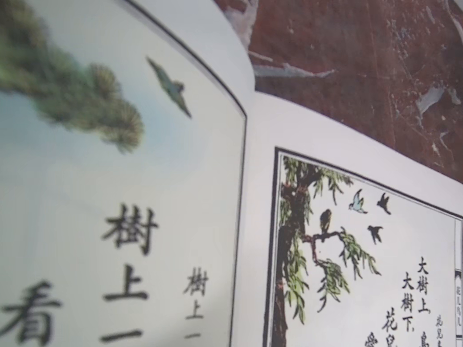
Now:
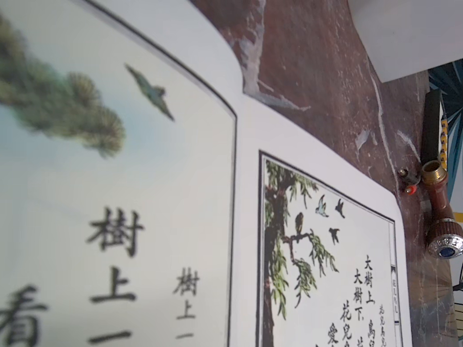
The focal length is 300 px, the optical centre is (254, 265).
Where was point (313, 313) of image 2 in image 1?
[321, 315]
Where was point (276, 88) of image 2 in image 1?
[278, 57]
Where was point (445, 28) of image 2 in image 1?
out of view
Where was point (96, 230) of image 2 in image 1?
moved
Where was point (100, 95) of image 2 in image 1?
moved
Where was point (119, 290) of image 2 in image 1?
moved
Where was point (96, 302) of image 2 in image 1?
moved
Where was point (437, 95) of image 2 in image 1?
out of view
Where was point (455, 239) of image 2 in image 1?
out of view
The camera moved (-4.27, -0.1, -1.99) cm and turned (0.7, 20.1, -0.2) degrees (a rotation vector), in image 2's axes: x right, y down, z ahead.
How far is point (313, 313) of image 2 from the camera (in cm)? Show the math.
In image 1: (321, 315)
Lens distortion: small
With the camera's turn undone = (321, 315) rotated by (-0.7, -20.1, 0.2) degrees = (214, 318)
Shift in x = 214 - 313 = -99 px
Pixels from centre = 214 - 254 = -40 px
Depth = (focal length × move right - pixels from centre × move ahead) / shift = (300 × (-4.27) - (-40) × (-1.99)) / (-99) = (-1281 - 79.6) / (-99) = -1360.6 / (-99) = 13.7 cm
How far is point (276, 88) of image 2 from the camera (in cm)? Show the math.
In image 1: (278, 57)
Lens distortion: small, but non-square pixels can throw off triangulation
Depth by eye ≈ 13.7 cm
